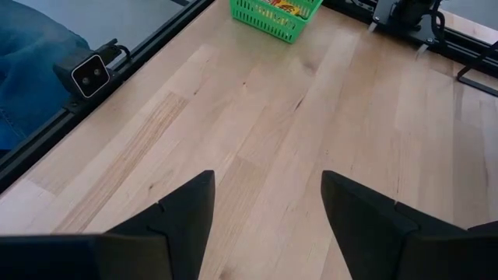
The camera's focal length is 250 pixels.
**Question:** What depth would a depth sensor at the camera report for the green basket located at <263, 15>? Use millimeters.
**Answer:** 430

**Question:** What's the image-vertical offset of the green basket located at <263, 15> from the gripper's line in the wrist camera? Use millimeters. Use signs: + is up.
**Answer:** +100

